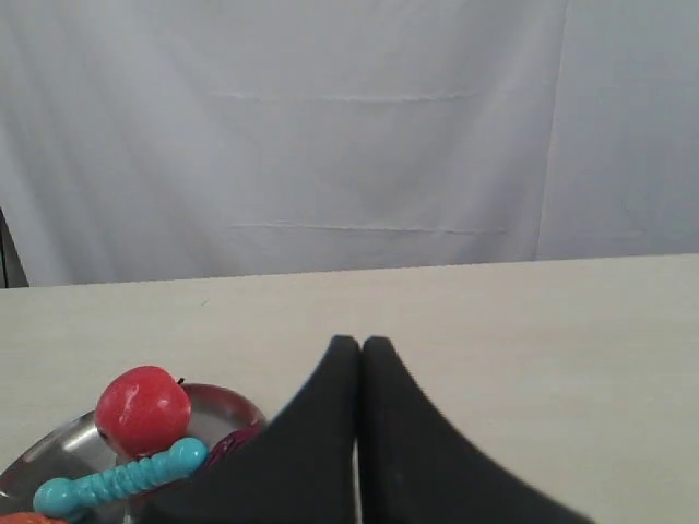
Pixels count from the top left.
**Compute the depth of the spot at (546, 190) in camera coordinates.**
Roughly 102.1 centimetres from the viewpoint.

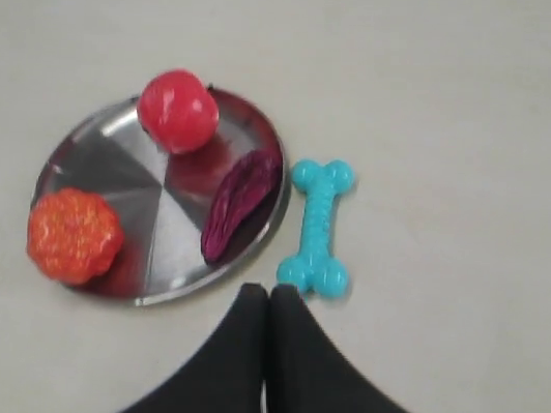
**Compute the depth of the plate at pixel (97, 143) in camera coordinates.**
Roughly 56.1 centimetres from the viewpoint.

